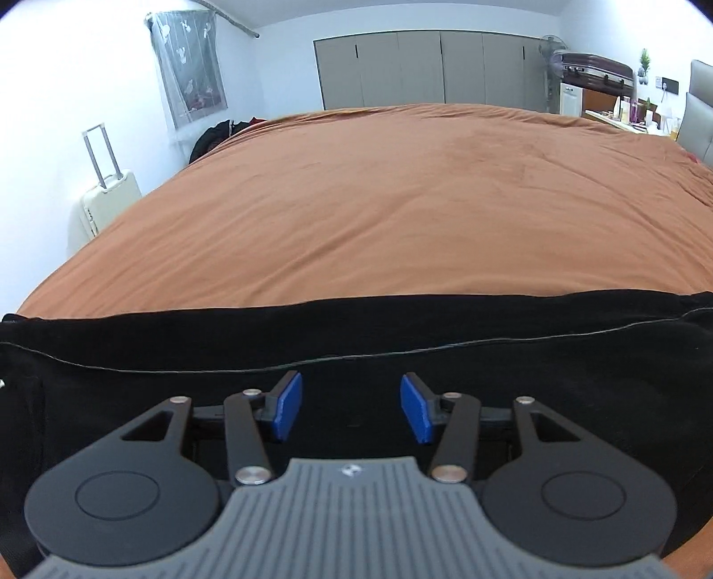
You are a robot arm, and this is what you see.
The suitcase located at x=592, y=75 is how far from the camera? Measured from the camera, the suitcase located at x=592, y=75 is 139 cm away.
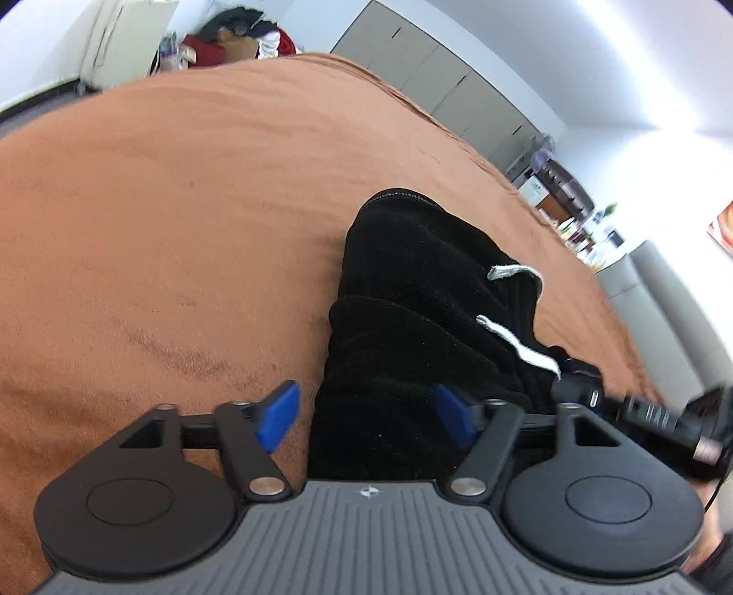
The orange bedspread located at x=183, y=237 is how far from the camera? Measured from the camera, the orange bedspread located at x=183, y=237 is 21 cm away.
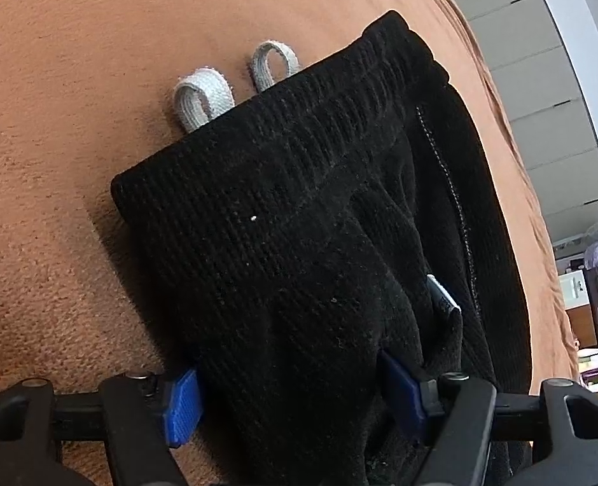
The point at x=482, y=95 is how far from the camera? Measured from the camera, the point at x=482, y=95 is 100 cm away.
